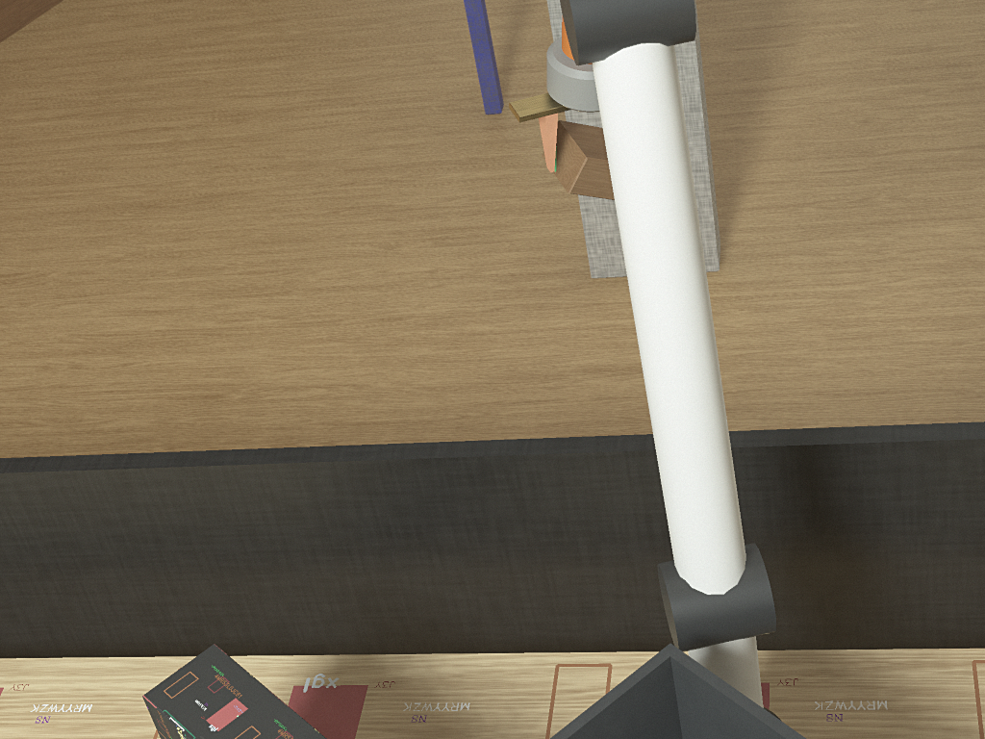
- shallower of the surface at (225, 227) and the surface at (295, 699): surface at (295, 699)
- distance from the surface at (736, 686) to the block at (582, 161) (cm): 45
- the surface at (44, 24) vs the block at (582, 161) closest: block at (582, 161)
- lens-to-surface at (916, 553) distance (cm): 139
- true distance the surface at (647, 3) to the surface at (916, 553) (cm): 63
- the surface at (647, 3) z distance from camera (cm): 93
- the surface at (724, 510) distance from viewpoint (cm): 110
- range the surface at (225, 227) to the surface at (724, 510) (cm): 223
